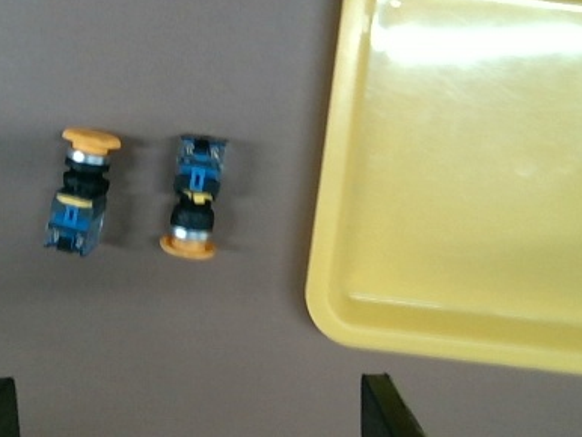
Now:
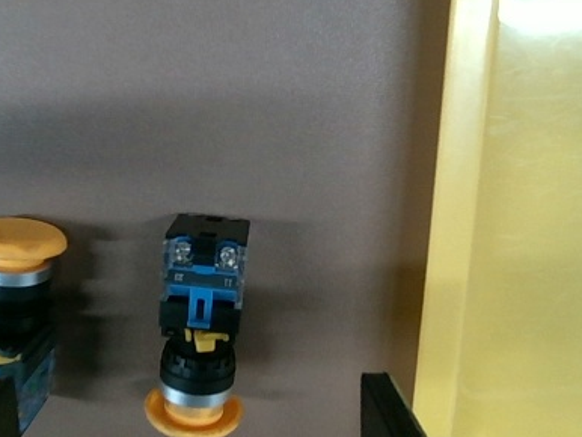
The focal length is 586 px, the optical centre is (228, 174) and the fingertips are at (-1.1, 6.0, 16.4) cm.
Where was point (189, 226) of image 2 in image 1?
[193, 136]
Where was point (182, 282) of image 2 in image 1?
[189, 164]
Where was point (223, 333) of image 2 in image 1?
[209, 195]
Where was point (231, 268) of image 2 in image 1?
[216, 159]
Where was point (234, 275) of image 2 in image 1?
[217, 162]
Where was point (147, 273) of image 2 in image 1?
[164, 168]
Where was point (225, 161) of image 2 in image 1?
[215, 104]
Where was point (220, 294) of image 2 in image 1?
[209, 173]
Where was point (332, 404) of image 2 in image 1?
[269, 255]
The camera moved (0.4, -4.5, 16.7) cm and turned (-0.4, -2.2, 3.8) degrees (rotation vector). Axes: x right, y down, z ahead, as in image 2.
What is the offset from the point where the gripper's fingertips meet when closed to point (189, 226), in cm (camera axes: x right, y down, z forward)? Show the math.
In image 1: (193, 136)
Lens distortion: small
With the camera's turn undone = (193, 136) rotated by (0.4, 2.2, -3.8) degrees = (213, 134)
Disparity in y = 134 - 226 = -92 px
Pixels from centre = 134 - 174 = -40 px
Depth = (focal length * move down - pixels from centre * move ahead) / disparity = (586 * (-4.5) - (-40) * 16.7) / (-92) = (-2637 - (-668)) / (-92) = -1969 / (-92) = 21.4 cm
Right of the camera = (x - centre x) * depth / focal length = (189 - 228) * 21.4 / 586 = -1.4 cm
Down from the camera = (y - centre y) * depth / focal length = (226 - 174) * 21.4 / 586 = 1.9 cm
Offset = (right, down, depth) - fingertips = (-1.4, 1.9, 21.4) - (-1.1, 6.0, 16.4) = (-0.3, -4.1, 5.0) cm
Is that point where the fingertips would close? no
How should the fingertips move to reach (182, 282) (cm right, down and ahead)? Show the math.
In image 1: (189, 164)
Lens distortion: small
With the camera's turn undone = (189, 164) rotated by (0.4, 2.2, -3.8) degrees = (211, 162)
Disparity in y = 162 - 282 = -120 px
Pixels from centre = 162 - 174 = -12 px
Depth = (focal length * move down - pixels from centre * move ahead) / disparity = (586 * (-4.5) - (-12) * 16.7) / (-120) = (-2637 - (-200.4)) / (-120) = -2436.6 / (-120) = 20.3 cm
Right of the camera = (x - centre x) * depth / focal length = (182 - 228) * 20.3 / 586 = -1.6 cm
Down from the camera = (y - centre y) * depth / focal length = (282 - 174) * 20.3 / 586 = 3.7 cm
Offset = (right, down, depth) - fingertips = (-1.6, 3.7, 20.3) - (-1.1, 6.0, 16.4) = (-0.5, -2.3, 3.9) cm
Is that point where the fingertips would close? no
